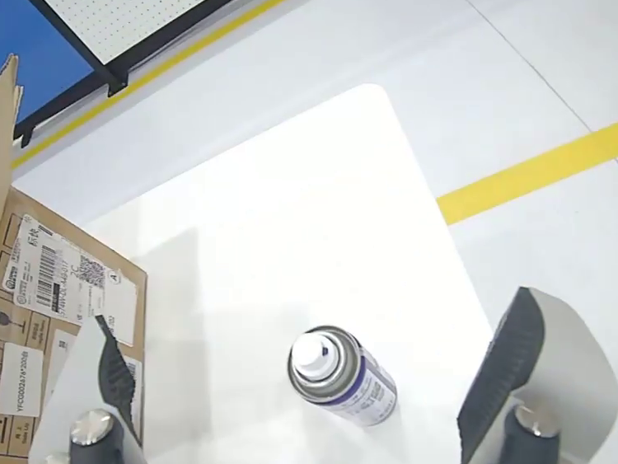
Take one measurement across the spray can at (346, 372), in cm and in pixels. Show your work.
Real size: about 3.8 cm
Edges: (316, 404), (367, 352)
Size in the image = sqrt((367 - 316)^2 + (404 - 352)^2) = 73 px
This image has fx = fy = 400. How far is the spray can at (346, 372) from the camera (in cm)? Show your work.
Depth = focal length * real size / size in the image = 400 * 3.8 / 73 = 20.8 cm
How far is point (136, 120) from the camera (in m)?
1.947
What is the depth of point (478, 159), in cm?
113.1
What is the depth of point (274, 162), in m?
0.432
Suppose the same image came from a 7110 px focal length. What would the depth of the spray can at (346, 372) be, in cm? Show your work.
Depth = focal length * real size / size in the image = 7110 * 3.8 / 73 = 370.1 cm
